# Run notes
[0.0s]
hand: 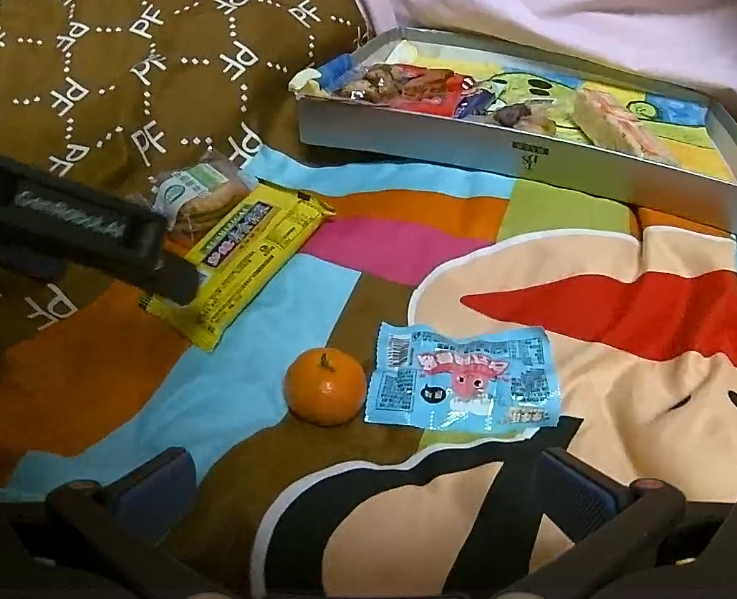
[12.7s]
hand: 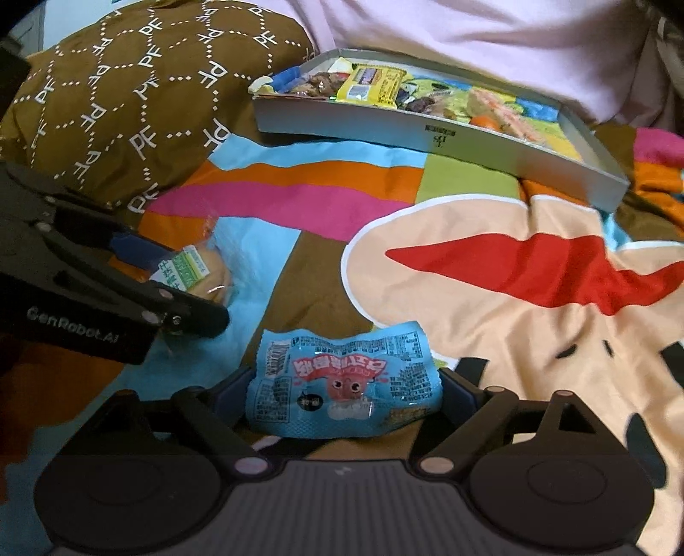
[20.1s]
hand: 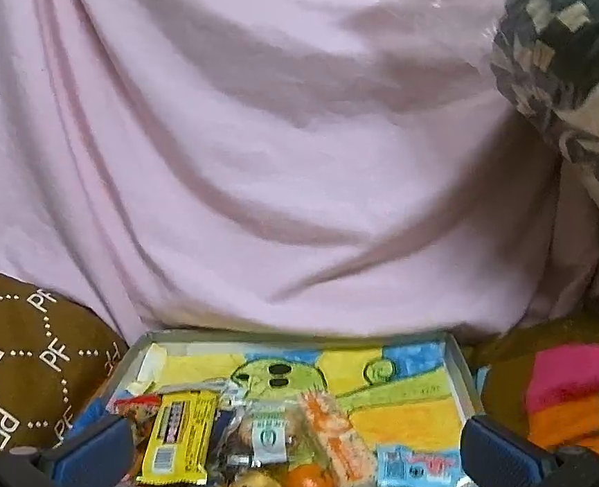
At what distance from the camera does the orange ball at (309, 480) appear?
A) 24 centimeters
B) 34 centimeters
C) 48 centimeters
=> B
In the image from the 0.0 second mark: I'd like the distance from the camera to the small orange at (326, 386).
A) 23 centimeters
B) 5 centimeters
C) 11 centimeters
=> A
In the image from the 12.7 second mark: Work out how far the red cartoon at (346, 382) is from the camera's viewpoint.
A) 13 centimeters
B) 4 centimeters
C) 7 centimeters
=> A
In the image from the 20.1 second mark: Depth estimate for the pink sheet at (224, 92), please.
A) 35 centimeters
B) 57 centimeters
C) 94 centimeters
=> B
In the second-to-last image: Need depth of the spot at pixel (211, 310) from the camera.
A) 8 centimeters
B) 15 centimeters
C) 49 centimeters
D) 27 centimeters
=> B
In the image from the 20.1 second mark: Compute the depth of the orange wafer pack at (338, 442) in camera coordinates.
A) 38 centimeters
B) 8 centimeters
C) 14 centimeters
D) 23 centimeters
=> A
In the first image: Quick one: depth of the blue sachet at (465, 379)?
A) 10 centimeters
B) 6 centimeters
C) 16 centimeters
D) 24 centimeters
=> D
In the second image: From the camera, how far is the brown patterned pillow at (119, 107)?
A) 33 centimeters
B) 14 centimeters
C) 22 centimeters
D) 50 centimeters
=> C
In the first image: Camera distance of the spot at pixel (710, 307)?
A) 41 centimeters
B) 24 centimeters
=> B
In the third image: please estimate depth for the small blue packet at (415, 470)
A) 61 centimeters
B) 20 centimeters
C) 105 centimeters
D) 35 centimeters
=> D
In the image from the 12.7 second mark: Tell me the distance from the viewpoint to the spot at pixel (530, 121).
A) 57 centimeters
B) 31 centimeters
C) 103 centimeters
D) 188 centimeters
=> B
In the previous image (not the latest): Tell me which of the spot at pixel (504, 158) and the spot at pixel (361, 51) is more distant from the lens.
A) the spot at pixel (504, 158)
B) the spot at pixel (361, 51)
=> B
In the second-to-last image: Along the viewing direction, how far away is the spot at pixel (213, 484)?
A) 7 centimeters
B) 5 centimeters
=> B
